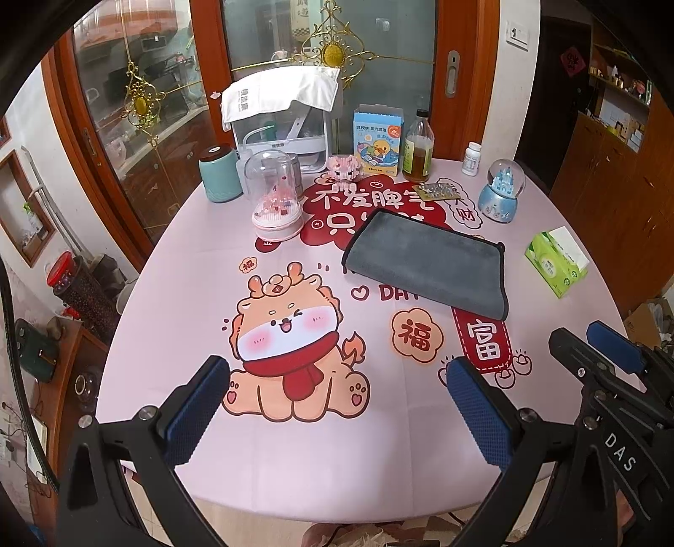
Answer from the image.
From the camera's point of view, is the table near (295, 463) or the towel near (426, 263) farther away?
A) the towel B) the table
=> A) the towel
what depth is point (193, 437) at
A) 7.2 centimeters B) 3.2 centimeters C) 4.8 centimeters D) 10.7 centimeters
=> A) 7.2 centimeters
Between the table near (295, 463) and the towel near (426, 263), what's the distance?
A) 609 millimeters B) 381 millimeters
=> B) 381 millimeters
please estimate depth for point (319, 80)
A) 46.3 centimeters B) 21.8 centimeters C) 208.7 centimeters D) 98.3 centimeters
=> A) 46.3 centimeters
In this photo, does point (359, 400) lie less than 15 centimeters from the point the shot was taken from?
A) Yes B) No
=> B) No
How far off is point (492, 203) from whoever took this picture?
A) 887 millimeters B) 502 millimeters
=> B) 502 millimeters
